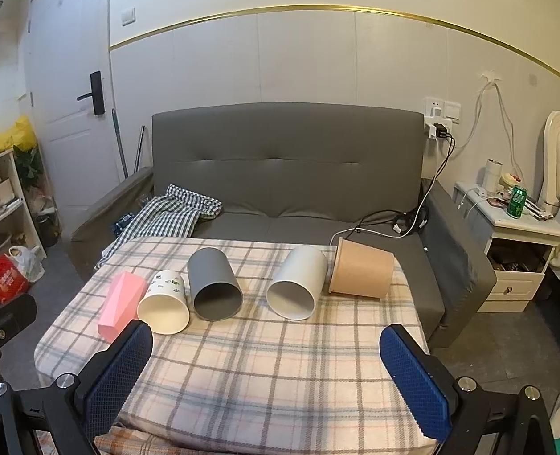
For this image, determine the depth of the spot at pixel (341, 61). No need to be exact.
0.94 meters.
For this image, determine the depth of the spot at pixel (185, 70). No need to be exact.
1.04 meters.
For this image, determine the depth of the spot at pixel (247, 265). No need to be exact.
0.49 meters.
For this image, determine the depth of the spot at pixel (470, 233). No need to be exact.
0.70 meters.
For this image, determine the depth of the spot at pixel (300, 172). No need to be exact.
1.05 meters.
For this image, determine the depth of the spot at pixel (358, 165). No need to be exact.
0.99 meters.
